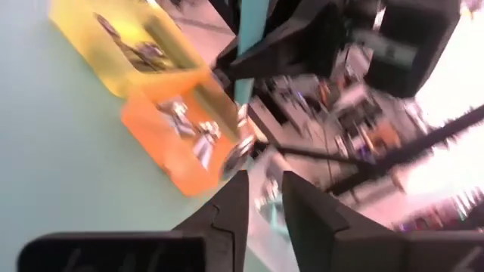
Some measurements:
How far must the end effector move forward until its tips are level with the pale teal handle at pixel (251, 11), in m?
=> 0.068 metres
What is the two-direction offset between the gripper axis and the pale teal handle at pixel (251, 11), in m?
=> left 0.006 metres / up 0.077 metres
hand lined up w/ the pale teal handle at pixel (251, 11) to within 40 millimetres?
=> no
